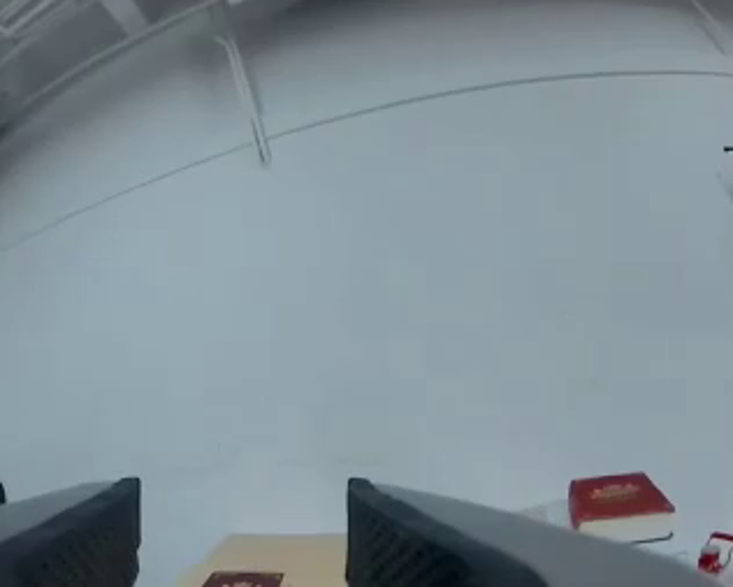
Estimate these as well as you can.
When the spot at pixel (434, 63) and the spot at pixel (332, 407) are compared by distance to the camera, the closer is the spot at pixel (332, 407).
When the spot at pixel (66, 383) and the spot at pixel (80, 154) are compared by distance to the camera, the closer is the spot at pixel (66, 383).
When the spot at pixel (89, 339) and the spot at pixel (105, 19) are compared by distance to the camera, the closer is the spot at pixel (89, 339).
In the real scene, the spot at pixel (80, 154) and the spot at pixel (105, 19) are separated by 0.85 meters, point to point.
